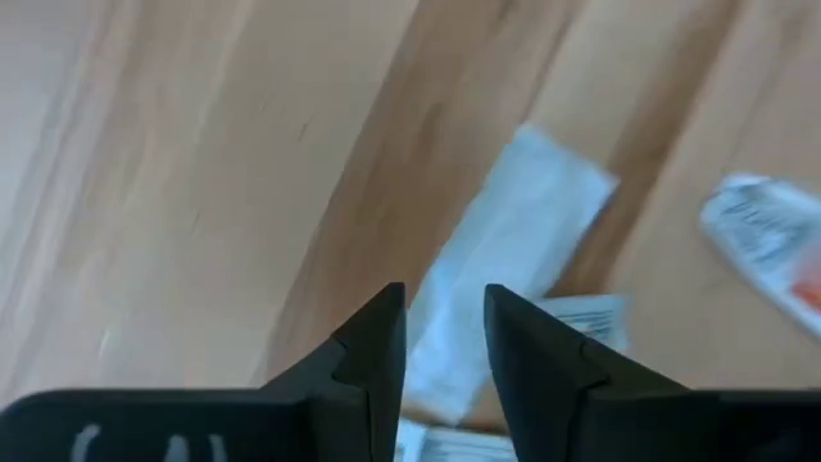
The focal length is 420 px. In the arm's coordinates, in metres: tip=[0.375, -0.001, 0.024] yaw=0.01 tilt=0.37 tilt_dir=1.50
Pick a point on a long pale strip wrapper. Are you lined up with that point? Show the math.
Long pale strip wrapper: at (506, 250)
Spot straight below the gripper: (445, 299)
Gap right in the picture ≈ 0.018 m
Gap up in the picture ≈ 0.015 m
Picture right, in the arm's axes = (cos(yaw), sin(yaw)) = (cos(0.01), sin(0.01)) = (1.000, 0.010)
Picture up, in the arm's axes = (-sin(yaw), cos(yaw)) = (-0.010, 1.000)
Move = gap right × picture right + gap up × picture up = 0.018 × (1.000, 0.010) + 0.015 × (-0.010, 1.000) = (0.018, 0.015) m
Target = tip + move = (0.375, -0.001) + (0.018, 0.015) = (0.393, 0.014) m
Length of the move = √(0.018² + 0.015²) = 0.023 m
Lined up (within 0.02 m)? 0.023 ≥ 0.02, so no
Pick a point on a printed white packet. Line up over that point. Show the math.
Printed white packet: at (584, 318)
Spot straight below the gripper: (445, 299)
Gap right in the picture ≈ 0.042 m
Gap up in the picture ≈ -0.005 m
Picture right, in the arm's axes = (cos(yaw), sin(yaw)) = (cos(0.01), sin(0.01)) = (1.000, 0.010)
Picture up, in the arm's axes = (-sin(yaw), cos(yaw)) = (-0.010, 1.000)
Move = gap right × picture right + gap up × picture up = 0.042 × (1.000, 0.010) + (-0.005) × (-0.010, 1.000) = (0.042, -0.005) m
Target = tip + move = (0.375, -0.001) + (0.042, -0.005) = (0.417, -0.006) m
Length of the move = √(0.042² + (-0.005)²) = 0.042 m
Lined up already (within 0.02 m)? 0.042 ≥ 0.02, so no
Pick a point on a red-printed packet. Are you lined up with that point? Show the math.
Red-printed packet: at (770, 231)
Spot straight below the gripper: (445, 299)
Gap right in the picture ≈ 0.098 m
Gap up in the picture ≈ 0.020 m
Picture right, in the arm's axes = (cos(yaw), sin(yaw)) = (cos(0.01), sin(0.01)) = (1.000, 0.010)
Picture up, in the arm's axes = (-sin(yaw), cos(yaw)) = (-0.010, 1.000)
Move = gap right × picture right + gap up × picture up = 0.098 × (1.000, 0.010) + 0.020 × (-0.010, 1.000) = (0.098, 0.021) m
Target = tip + move = (0.375, -0.001) + (0.098, 0.021) = (0.473, 0.020) m
Length of the move = √(0.098² + 0.021²) = 0.100 m
Lined up (within 0.02 m)? 0.100 ≥ 0.02, so no
